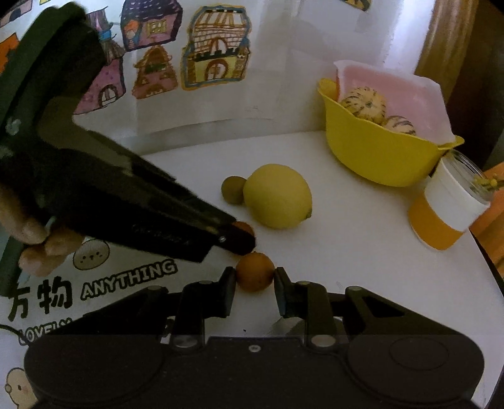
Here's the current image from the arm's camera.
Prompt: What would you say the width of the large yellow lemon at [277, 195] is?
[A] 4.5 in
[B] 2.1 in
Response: B

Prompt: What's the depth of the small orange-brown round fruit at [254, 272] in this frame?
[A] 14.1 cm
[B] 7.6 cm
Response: A

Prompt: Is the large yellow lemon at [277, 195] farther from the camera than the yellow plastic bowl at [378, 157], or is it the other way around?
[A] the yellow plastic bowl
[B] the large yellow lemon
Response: A

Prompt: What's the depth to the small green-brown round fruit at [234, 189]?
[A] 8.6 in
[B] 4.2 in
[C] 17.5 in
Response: A

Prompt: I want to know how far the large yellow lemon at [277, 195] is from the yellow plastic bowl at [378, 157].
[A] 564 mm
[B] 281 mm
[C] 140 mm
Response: C

